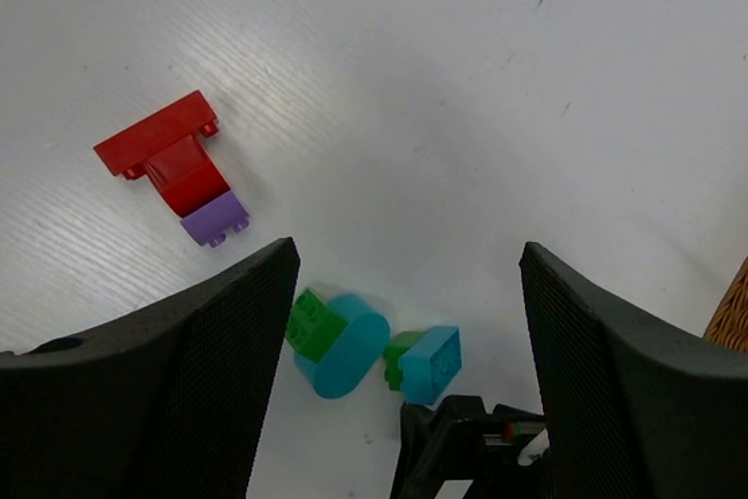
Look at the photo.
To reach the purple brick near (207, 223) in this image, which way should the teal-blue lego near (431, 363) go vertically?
up
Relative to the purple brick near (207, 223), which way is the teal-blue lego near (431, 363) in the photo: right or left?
right
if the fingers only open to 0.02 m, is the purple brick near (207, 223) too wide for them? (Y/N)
Y
